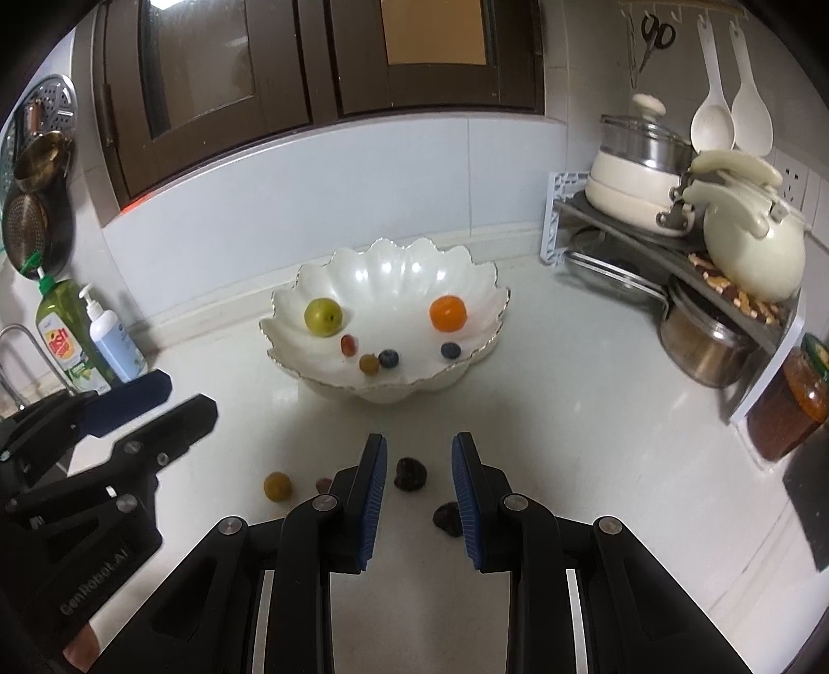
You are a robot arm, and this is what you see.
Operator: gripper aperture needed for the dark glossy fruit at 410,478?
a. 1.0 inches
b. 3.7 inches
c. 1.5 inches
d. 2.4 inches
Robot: a.
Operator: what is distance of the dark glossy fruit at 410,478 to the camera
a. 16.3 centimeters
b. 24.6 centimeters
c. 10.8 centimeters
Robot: b.
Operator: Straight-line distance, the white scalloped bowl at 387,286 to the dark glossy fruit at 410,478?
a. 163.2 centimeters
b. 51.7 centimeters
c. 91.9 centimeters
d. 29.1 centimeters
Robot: d.
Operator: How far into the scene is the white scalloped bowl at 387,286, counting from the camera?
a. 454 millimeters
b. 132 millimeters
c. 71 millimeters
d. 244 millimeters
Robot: a.
